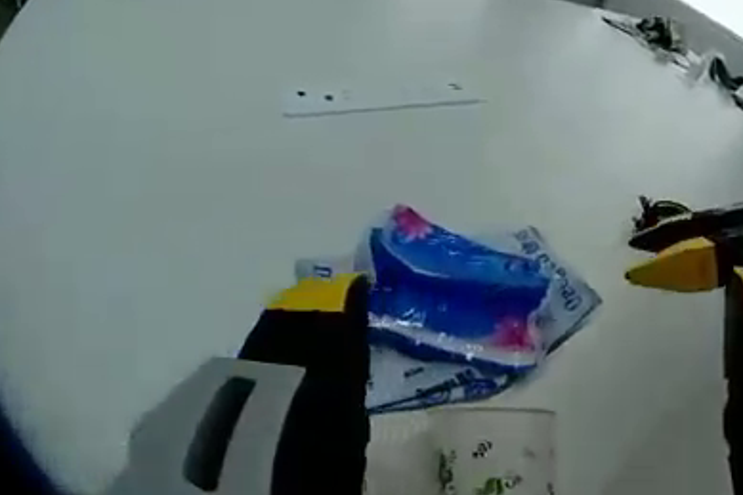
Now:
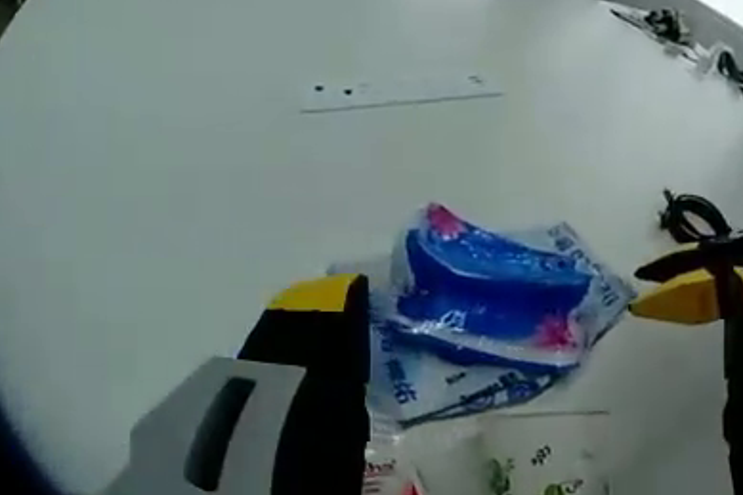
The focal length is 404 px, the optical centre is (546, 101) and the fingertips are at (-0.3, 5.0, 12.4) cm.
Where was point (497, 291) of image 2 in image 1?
[457, 290]
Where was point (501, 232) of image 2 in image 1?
[468, 234]
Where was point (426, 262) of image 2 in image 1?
[389, 261]
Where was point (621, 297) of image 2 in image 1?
[585, 301]
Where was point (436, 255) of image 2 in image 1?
[399, 254]
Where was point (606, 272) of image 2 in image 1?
[571, 276]
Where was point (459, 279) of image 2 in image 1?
[420, 278]
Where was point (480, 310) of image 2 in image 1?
[441, 308]
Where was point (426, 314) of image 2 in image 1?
[388, 310]
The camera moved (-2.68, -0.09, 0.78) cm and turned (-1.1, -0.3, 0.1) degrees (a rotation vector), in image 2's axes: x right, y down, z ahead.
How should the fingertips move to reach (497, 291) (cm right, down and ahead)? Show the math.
In image 1: (457, 290)
Lens distortion: too large to triangulate
Estimated depth ≈ 24.2 cm
Right of the camera ≈ -3.2 cm
Down from the camera ≈ 12.4 cm
From the fingertips = (right, down, depth) − fingertips = (-3.2, 12.4, 24.2) − (-0.3, 5.0, 12.4) = (-2.9, 7.4, 11.8) cm
Would the fingertips close on that exact spot? no
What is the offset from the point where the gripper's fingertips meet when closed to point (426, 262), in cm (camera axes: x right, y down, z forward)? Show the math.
In image 1: (389, 261)
Lens distortion: too large to triangulate
Estimated depth ≈ 23.0 cm
Right of the camera ≈ -7.5 cm
Down from the camera ≈ 10.1 cm
From the fingertips = (right, down, depth) − fingertips = (-7.5, 10.1, 23.0) − (-0.3, 5.0, 12.4) = (-7.2, 5.1, 10.6) cm
Would the fingertips close on that exact spot? no
